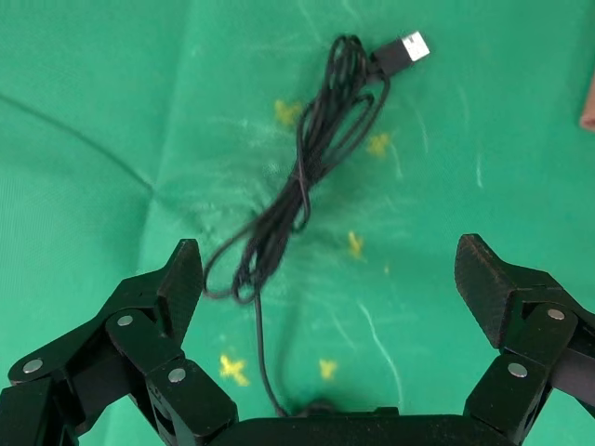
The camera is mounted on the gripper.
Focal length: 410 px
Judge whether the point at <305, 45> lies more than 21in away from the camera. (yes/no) No.
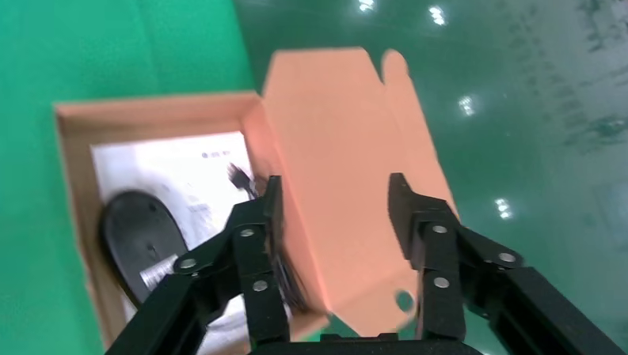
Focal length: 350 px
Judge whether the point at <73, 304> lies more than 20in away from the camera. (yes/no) No.
